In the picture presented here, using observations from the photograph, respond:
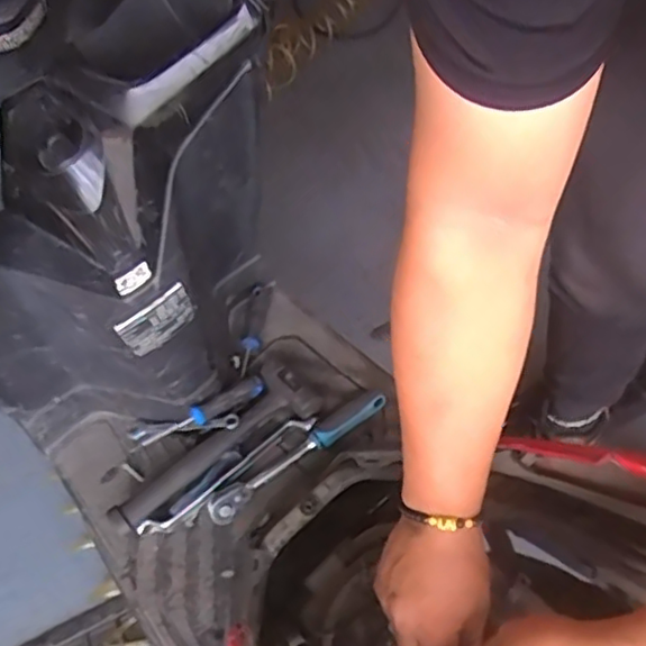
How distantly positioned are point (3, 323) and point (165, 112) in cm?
25.5

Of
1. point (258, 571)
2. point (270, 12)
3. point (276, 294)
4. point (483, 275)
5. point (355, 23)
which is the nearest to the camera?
point (483, 275)

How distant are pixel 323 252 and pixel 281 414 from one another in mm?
605

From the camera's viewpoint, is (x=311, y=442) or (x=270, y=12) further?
(x=311, y=442)

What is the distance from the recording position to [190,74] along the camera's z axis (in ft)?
1.915

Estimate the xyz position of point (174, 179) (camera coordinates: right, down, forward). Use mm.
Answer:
(-139, -135, 664)

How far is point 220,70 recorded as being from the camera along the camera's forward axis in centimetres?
59.5

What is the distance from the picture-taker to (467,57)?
0.340 meters

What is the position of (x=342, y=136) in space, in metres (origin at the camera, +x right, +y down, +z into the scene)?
(0.040, -0.392, 1.480)

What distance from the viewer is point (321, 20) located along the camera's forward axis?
160.1 centimetres

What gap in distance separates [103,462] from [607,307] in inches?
25.35

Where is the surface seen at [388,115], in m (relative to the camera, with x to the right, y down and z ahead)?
(0.140, -0.446, 1.510)

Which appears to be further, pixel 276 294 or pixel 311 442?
pixel 276 294

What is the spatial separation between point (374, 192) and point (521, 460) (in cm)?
96.6

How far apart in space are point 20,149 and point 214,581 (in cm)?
48.6

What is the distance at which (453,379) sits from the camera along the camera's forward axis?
47.4cm

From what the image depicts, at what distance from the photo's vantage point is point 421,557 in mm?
516

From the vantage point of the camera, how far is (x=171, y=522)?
2.665ft

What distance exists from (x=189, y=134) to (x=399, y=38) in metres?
1.092

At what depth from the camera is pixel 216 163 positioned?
2.358ft

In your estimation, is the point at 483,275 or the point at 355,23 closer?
the point at 483,275

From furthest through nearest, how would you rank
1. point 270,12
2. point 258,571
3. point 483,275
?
point 258,571
point 270,12
point 483,275

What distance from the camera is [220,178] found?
2.444 ft
